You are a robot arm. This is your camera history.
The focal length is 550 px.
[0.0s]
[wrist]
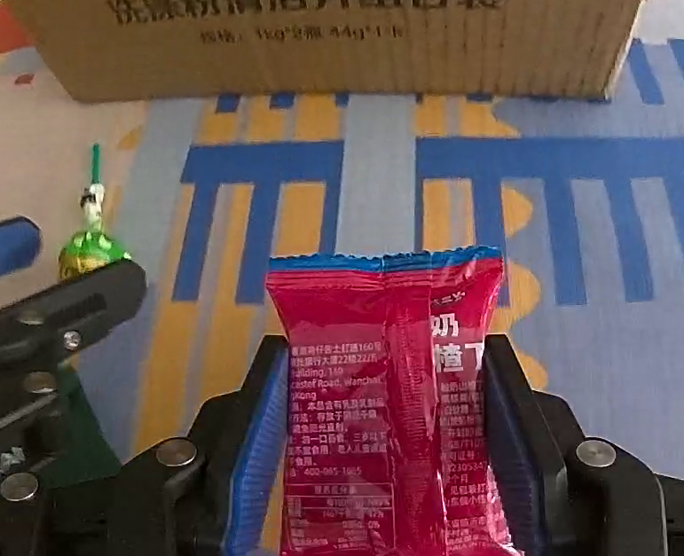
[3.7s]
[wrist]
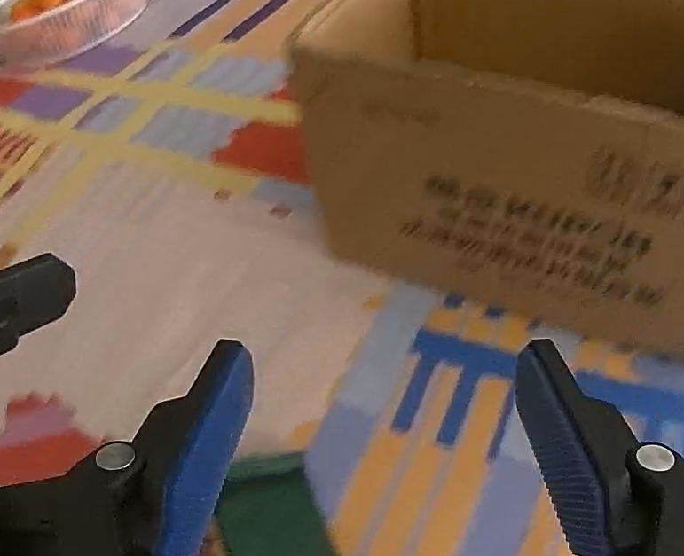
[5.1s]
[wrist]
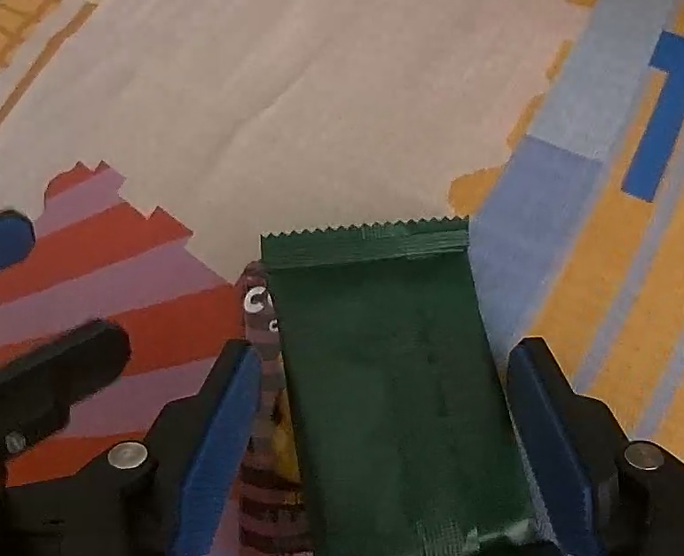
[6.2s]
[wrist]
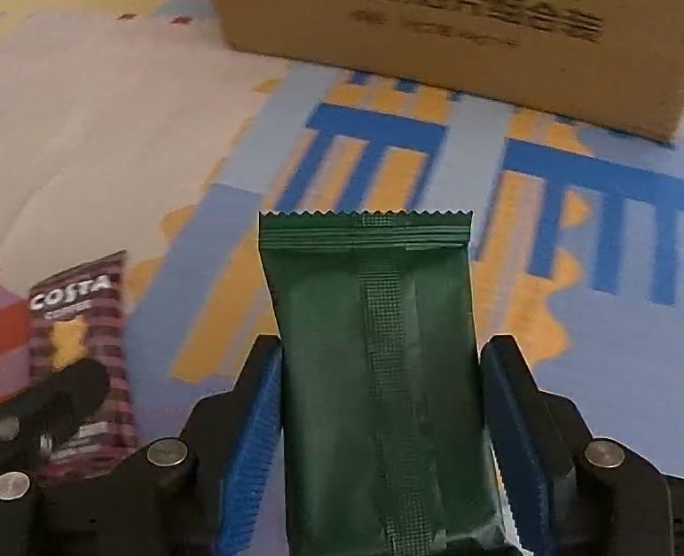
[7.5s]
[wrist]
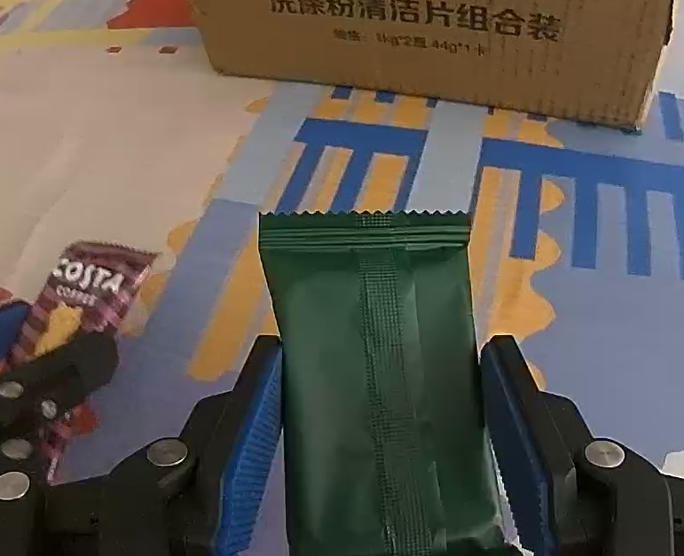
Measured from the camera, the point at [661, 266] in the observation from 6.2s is 17.6 cm away.
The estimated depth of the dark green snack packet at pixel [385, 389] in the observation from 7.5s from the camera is 11.5 cm.
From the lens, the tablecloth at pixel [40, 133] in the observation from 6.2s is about 26.6 cm away.
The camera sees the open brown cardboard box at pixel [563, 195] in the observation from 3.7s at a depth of 20.5 cm.
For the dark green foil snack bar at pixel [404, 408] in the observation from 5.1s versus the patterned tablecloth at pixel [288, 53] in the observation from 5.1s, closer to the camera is the dark green foil snack bar.
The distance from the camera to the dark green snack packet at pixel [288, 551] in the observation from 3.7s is 21.7 cm.
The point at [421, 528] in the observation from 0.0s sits 10.7 cm from the camera.
